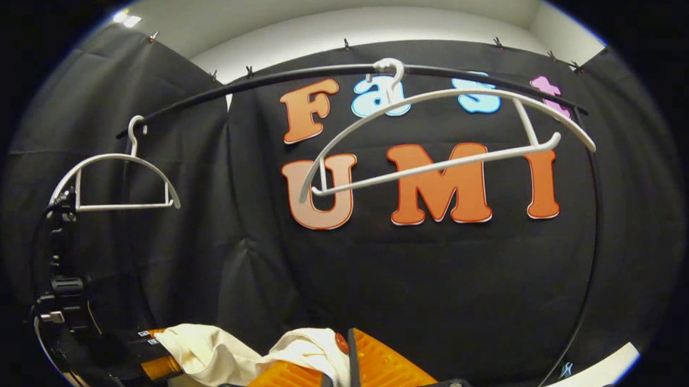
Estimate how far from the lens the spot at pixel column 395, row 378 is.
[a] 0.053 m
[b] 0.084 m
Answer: a
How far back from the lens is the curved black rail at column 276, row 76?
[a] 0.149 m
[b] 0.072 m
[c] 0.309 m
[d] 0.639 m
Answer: c
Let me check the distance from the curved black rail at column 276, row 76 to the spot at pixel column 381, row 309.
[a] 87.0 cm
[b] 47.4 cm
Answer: a
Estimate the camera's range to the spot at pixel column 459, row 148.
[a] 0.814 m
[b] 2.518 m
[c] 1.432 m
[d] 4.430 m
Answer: a
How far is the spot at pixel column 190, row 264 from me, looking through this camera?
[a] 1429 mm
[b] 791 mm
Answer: b
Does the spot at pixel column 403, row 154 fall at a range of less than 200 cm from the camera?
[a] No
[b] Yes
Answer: b
